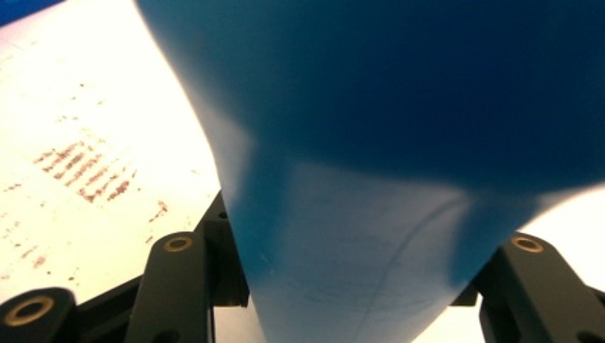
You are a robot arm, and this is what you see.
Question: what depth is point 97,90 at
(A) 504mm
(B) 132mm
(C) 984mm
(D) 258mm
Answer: (D) 258mm

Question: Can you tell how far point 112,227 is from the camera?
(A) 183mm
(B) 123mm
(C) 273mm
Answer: (A) 183mm

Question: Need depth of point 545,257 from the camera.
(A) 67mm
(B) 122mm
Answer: (A) 67mm

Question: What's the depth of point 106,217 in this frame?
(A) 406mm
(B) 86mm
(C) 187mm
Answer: (C) 187mm

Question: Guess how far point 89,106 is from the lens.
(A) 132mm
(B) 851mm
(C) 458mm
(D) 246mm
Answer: (D) 246mm

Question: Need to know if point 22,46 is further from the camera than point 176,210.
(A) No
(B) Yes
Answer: (B) Yes

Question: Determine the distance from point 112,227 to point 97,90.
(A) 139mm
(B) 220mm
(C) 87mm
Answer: (A) 139mm

